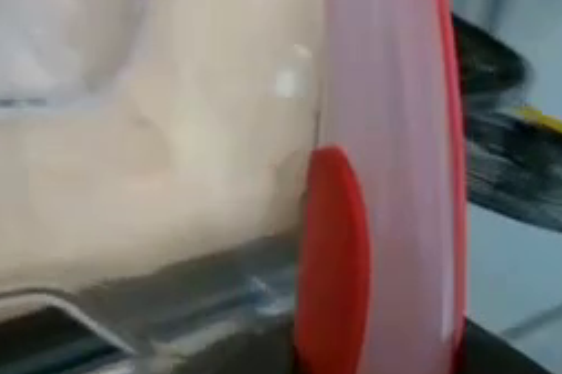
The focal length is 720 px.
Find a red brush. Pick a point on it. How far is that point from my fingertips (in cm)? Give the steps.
Where the fingertips would meet: pixel (350, 338), depth: about 10.9 cm
Red brush: pixel (370, 191), depth: about 7.9 cm
Ahead = object depth - fingertip depth = 7.9 - 10.9 = -3.0 cm
Right of the fingertips: about -0.1 cm
Down from the fingertips: about -2.1 cm
Distance = sqrt(ahead^2 + right^2 + down^2) = sqrt((-3.0)^2 + (-0.1)^2 + (-2.1)^2) = 3.7 cm
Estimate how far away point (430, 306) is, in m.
0.079
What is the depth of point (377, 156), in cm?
7.9
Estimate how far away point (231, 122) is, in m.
0.256
